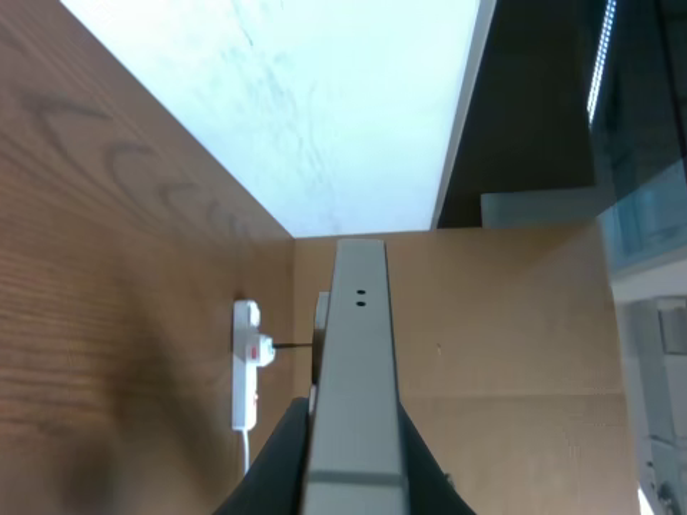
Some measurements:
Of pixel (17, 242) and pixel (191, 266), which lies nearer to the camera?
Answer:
pixel (17, 242)
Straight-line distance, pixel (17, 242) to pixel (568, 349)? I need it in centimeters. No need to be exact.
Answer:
107
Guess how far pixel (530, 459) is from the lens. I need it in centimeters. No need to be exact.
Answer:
103
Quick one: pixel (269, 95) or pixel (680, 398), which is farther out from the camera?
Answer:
pixel (680, 398)
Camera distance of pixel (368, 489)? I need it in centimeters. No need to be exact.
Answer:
6
